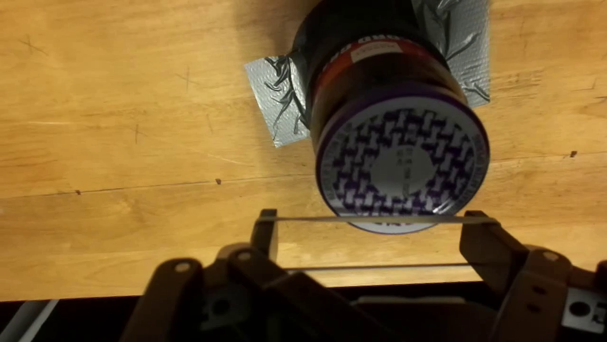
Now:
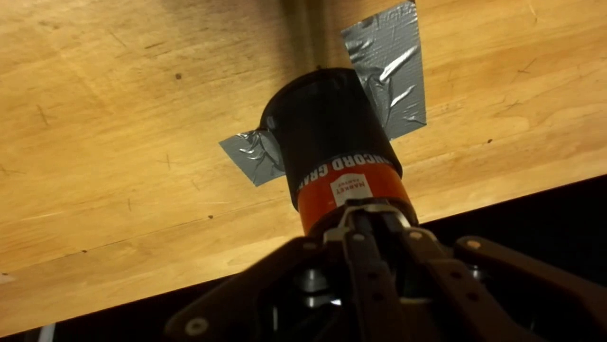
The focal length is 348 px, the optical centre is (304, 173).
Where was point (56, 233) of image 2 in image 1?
[56, 154]
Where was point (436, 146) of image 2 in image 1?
[500, 143]
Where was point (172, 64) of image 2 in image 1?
out of view
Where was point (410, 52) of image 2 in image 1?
out of view
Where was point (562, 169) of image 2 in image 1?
out of view
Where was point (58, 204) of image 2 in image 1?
[67, 111]
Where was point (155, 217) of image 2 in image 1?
[159, 163]
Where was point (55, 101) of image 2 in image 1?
out of view
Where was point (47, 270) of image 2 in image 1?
[36, 209]
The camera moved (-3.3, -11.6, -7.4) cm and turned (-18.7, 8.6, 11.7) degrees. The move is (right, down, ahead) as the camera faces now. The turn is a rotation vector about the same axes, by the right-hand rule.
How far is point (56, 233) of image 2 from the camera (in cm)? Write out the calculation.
Match in image 1: (56, 154)
Lens distortion: small
With the camera's turn undone = (56, 154) rotated by (18.7, -8.6, -11.7) degrees = (-61, 92)
Shift in y = 92 - 233 = -141 px
Pixels from centre = 92 - 173 = -81 px
Depth = (focal length × move down - pixels from centre × move ahead) / shift = (348 × (-11.6) - (-81) × (-7.4)) / (-141) = (-4036.8 - 599.4) / (-141) = -4636.2 / (-141) = 32.9 cm
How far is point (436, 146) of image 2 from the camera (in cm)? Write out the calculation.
Match in image 1: (500, 143)
Lens distortion: small
With the camera's turn undone = (500, 143) rotated by (18.7, -8.6, -11.7) degrees = (430, -9)
Shift in y = -9 - 146 = -155 px
Pixels from centre = -9 - 173 = -182 px
Depth = (focal length × move down - pixels from centre × move ahead) / shift = (348 × (-11.6) - (-182) × (-7.4)) / (-155) = (-4036.8 - 1346.8) / (-155) = -5383.6 / (-155) = 34.7 cm
